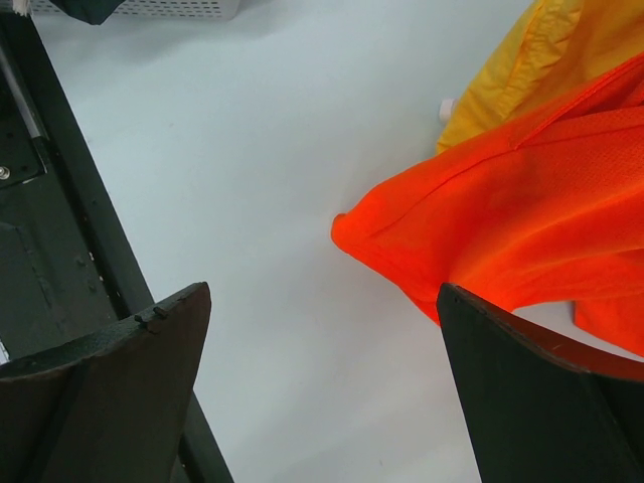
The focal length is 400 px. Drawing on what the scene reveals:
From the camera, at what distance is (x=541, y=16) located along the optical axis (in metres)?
0.24

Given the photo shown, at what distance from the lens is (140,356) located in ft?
0.31

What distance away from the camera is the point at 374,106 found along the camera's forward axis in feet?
1.62

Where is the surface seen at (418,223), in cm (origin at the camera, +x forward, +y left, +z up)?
(35.4, -8.2, 1.8)

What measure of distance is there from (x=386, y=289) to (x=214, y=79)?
33.0 centimetres

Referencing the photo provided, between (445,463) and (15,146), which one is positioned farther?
(445,463)

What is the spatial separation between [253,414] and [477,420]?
40.0 centimetres

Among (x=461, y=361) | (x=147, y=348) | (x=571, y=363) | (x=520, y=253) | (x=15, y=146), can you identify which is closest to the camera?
(x=571, y=363)

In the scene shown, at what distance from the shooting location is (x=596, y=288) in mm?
379

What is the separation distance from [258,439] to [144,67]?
18.09 inches

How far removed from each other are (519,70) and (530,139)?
108mm

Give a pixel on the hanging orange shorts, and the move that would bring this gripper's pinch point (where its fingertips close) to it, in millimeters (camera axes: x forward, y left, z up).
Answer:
(533,221), offset (87, -127, 30)

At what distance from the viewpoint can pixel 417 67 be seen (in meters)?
0.50

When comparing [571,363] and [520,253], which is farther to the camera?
[520,253]

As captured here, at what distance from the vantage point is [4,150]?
0.43 meters

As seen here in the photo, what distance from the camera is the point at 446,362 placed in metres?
0.49

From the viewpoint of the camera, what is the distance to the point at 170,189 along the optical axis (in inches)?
18.15

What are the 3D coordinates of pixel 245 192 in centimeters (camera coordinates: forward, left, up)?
(47.1, 9.7, 6.1)
